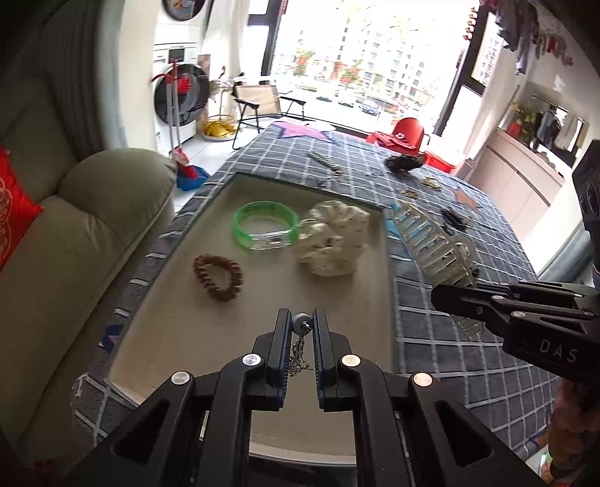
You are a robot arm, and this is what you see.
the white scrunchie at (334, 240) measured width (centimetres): 7
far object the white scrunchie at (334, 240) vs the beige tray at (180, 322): white scrunchie
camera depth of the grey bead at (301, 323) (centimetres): 12
